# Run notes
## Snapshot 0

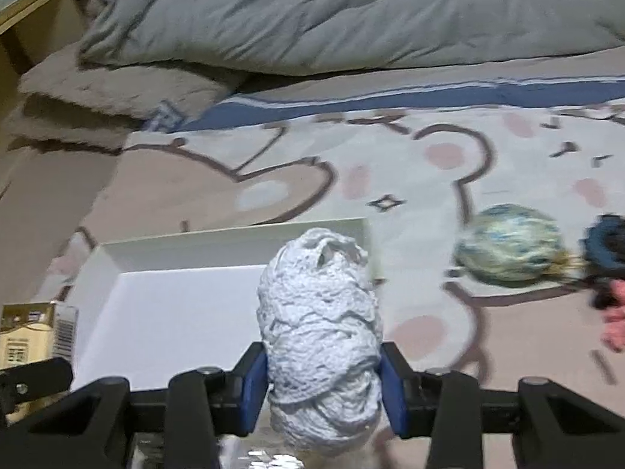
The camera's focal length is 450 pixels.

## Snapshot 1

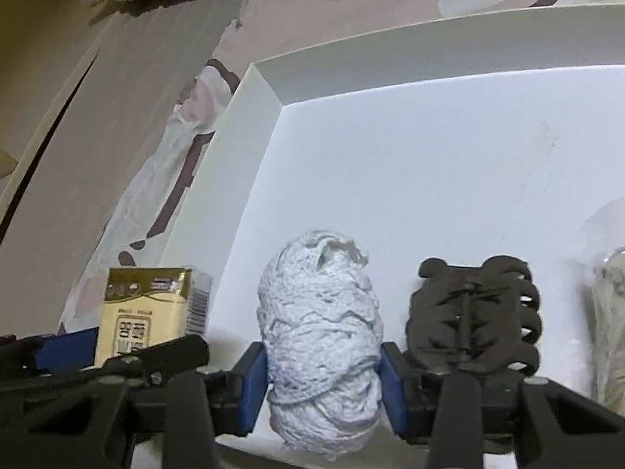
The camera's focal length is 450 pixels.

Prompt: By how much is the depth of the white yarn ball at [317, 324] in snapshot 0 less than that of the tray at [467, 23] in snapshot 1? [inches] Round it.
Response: 5 in

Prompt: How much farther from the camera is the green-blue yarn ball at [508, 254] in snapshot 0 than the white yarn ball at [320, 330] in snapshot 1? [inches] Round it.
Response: 9 in

